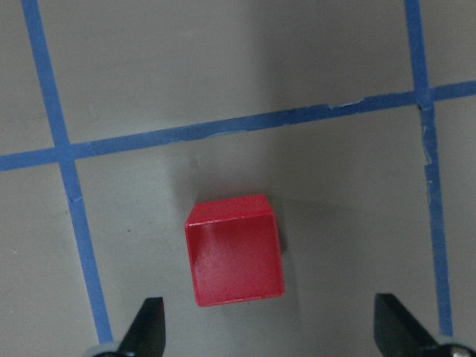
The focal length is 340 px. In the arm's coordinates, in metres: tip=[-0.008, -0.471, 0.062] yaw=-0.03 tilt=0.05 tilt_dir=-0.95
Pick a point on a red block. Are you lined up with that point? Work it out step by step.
Red block: at (232, 233)
Going straight down, the gripper lands at: (261, 279)
Offset right in the picture ≈ -0.016 m
Offset up in the picture ≈ 0.026 m
Picture right, in the arm's axes = (cos(yaw), sin(yaw)) = (cos(-0.03), sin(-0.03)) = (1.000, -0.030)
Picture up, in the arm's axes = (-sin(yaw), cos(yaw)) = (0.030, 1.000)
Move = offset right × picture right + offset up × picture up = -0.016 × (1.000, -0.030) + 0.026 × (0.030, 1.000) = (-0.015, 0.026) m
Goal = tip + move = (-0.008, -0.471) + (-0.015, 0.026) = (-0.023, -0.445) m
Distance to move = √((-0.015)² + 0.026²) = 0.030 m
Lined up (within 0.02 m)? 0.030 ≥ 0.02, so no
